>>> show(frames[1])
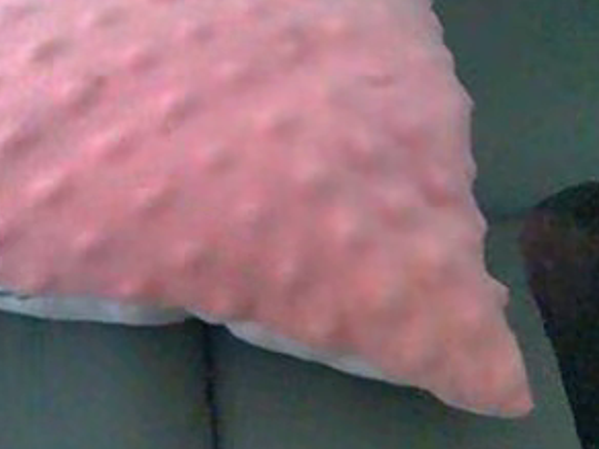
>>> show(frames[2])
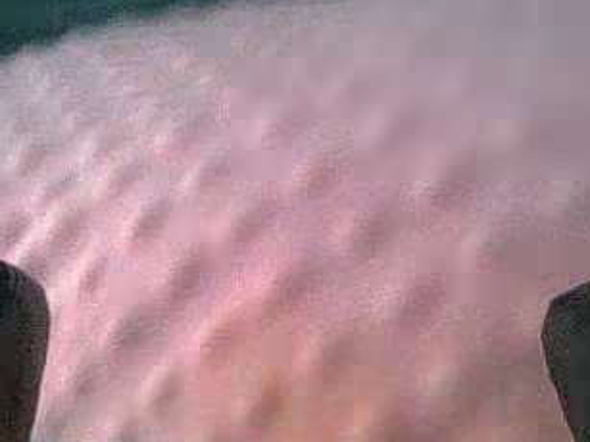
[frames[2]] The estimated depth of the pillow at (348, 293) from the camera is 16.3 centimetres.
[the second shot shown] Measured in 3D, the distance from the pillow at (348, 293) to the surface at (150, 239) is 5.4 centimetres.
